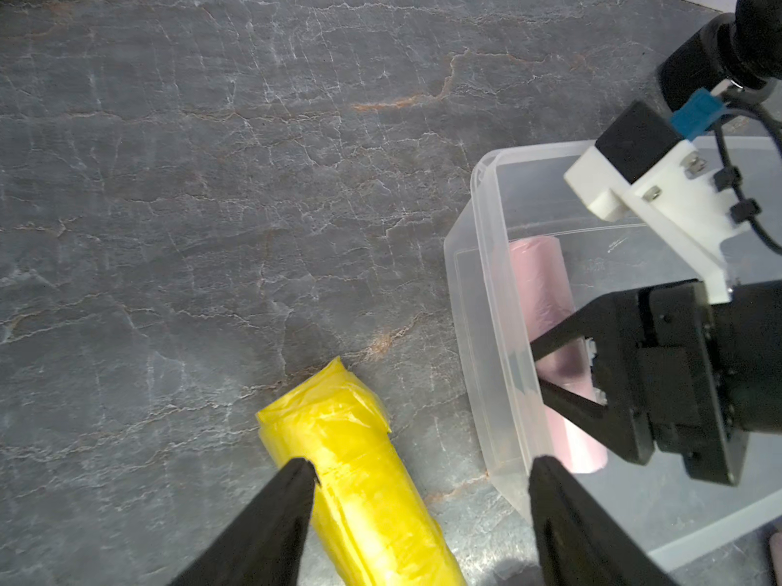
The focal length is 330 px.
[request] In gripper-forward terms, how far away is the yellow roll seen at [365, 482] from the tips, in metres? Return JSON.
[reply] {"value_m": 0.043}
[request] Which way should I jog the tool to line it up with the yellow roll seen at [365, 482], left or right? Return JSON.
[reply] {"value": "left"}
